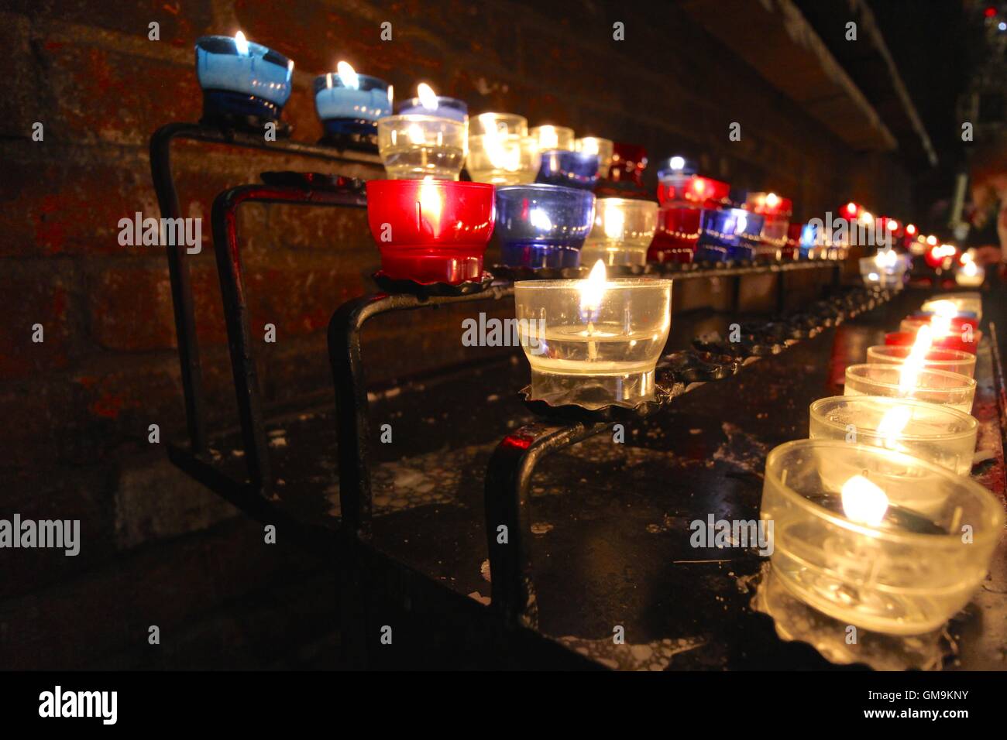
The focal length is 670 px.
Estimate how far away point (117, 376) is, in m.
0.450
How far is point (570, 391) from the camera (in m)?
0.278
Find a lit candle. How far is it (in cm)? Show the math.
Pixel: (898, 428)
Edge pixels: (809, 410), (975, 442)
Size in the image = √((975 - 809)² + (442 - 410)²) = 169 px
True size ≈ 7.5 cm
Depth = focal length × true size / size in the image = 670 × 7.5 / 169 = 29.7 cm
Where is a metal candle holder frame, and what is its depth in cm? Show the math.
Pixel: (356, 405)
Edge pixels: (150, 153), (573, 656)
Size in the image = √((573 - 150)² + (656 - 153)²) = 657 px
True size ≈ 29.9 cm
Depth = focal length × true size / size in the image = 670 × 29.9 / 657 = 30.5 cm
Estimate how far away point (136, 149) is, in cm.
44.4
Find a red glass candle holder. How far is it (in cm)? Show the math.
Pixel: (431, 228)
Edge pixels: (368, 218), (489, 237)
Size in the image = √((489 - 368)² + (237 - 218)²) = 122 px
True size ≈ 5.6 cm
Depth = focal length × true size / size in the image = 670 × 5.6 / 122 = 30.8 cm
